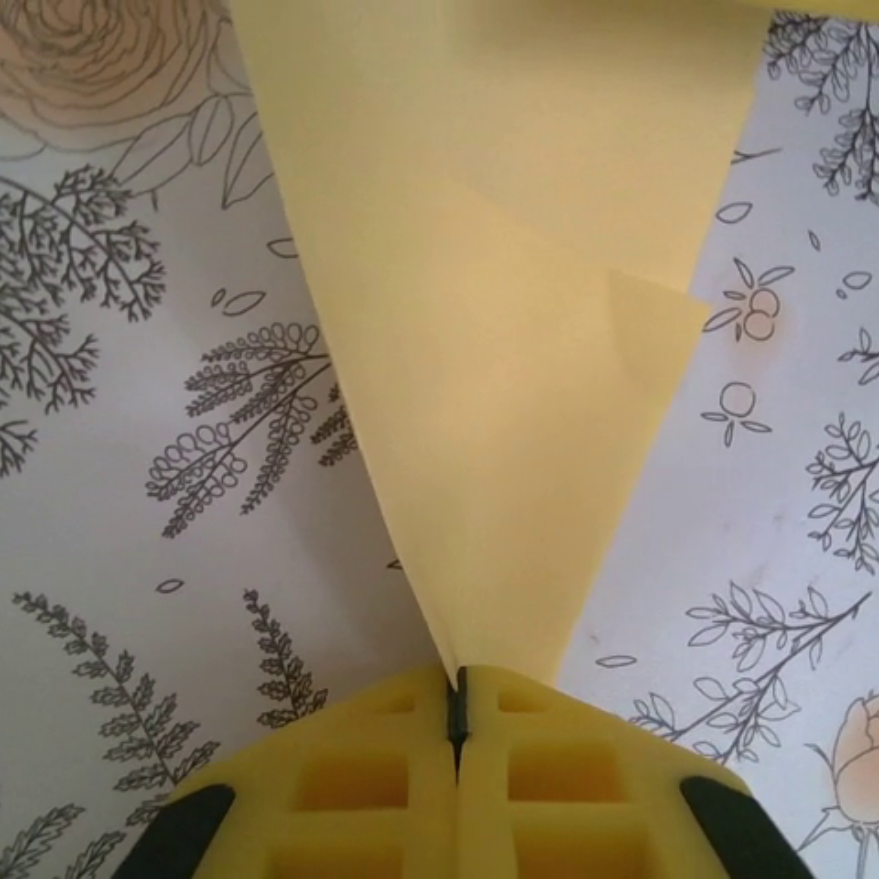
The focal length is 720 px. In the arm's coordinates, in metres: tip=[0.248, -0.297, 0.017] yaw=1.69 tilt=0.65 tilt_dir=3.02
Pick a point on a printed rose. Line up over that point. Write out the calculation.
Printed rose: pixel (81, 72)
Going straight down, the gripper lands at: (453, 697)
Error right in the image: about -0.052 m
Error up in the image: about 0.088 m
Image right, in the arm's axes = (cos(yaw), sin(yaw)) = (cos(1.69), sin(1.69)) = (-0.119, 0.993)
Image up, in the arm's axes = (-sin(yaw), cos(yaw)) = (-0.993, -0.119)
Move = error right * image right + error up * image up = -0.052 * (-0.119, 0.993) + 0.088 * (-0.993, -0.119) = (-0.081, -0.062) m
Goal = tip + move = (0.248, -0.297) + (-0.081, -0.062) = (0.167, -0.359) m
Length of the move = sqrt((-0.081)^2 + (-0.062)^2) = 0.102 m
Lined up already (within 0.02 m)? 0.102 >= 0.02, so no
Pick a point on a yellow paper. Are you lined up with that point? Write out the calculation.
Yellow paper: pixel (508, 367)
Going straight down, the gripper lands at: (453, 697)
Error right in the image: about 0.007 m
Error up in the image: about 0.045 m
Image right, in the arm's axes = (cos(yaw), sin(yaw)) = (cos(1.69), sin(1.69)) = (-0.119, 0.993)
Image up, in the arm's axes = (-sin(yaw), cos(yaw)) = (-0.993, -0.119)
Move = error right * image right + error up * image up = 0.007 * (-0.119, 0.993) + 0.045 * (-0.993, -0.119) = (-0.046, 0.002) m
Goal = tip + move = (0.248, -0.297) + (-0.046, 0.002) = (0.202, -0.295) m
Length of the move = sqrt((-0.046)^2 + 0.002^2) = 0.046 m
Lined up (within 0.02 m)? 0.046 >= 0.02, so no
